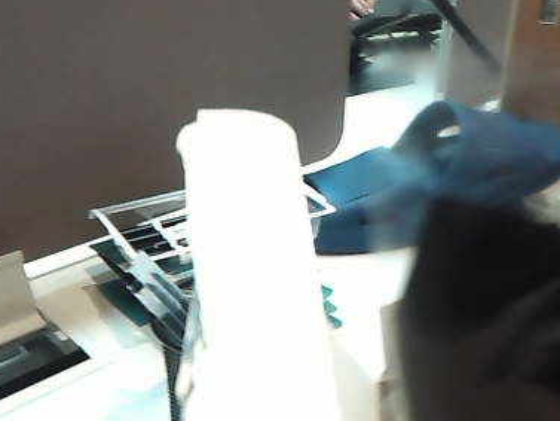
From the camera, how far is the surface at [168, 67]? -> In camera coordinates, the surface at [168, 67] has a depth of 62.7 centimeters.
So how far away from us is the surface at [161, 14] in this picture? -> The camera is separated from the surface at [161, 14] by 60.4 centimeters.
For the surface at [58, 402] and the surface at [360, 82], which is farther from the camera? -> Of the surface at [58, 402] and the surface at [360, 82], the more distant from the viewpoint is the surface at [360, 82].
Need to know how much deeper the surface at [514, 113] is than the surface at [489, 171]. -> The surface at [514, 113] is farther from the camera than the surface at [489, 171] by 11.7 centimeters.
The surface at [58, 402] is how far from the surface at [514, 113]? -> The direct distance between the surface at [514, 113] and the surface at [58, 402] works out to 57.6 centimeters.
